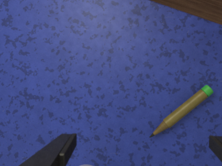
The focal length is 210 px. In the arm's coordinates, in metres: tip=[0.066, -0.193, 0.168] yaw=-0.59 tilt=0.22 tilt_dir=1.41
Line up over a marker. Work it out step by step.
Marker: at (184, 109)
Going straight down, the gripper lands at: (143, 110)
Offset right in the picture ≈ 0.055 m
Offset up in the picture ≈ 0.004 m
Picture right, in the arm's axes = (cos(yaw), sin(yaw)) = (cos(-0.59), sin(-0.59)) = (0.831, -0.556)
Picture up, in the arm's axes = (-sin(yaw), cos(yaw)) = (0.556, 0.831)
Move = offset right * picture right + offset up * picture up = 0.055 * (0.831, -0.556) + 0.004 * (0.556, 0.831) = (0.048, -0.027) m
New position = tip + move = (0.066, -0.193) + (0.048, -0.027) = (0.114, -0.220) m
Length of the move = sqrt(0.048^2 + (-0.027)^2) = 0.055 m
Already lined up (within 0.02 m)? 0.055 >= 0.02, so no
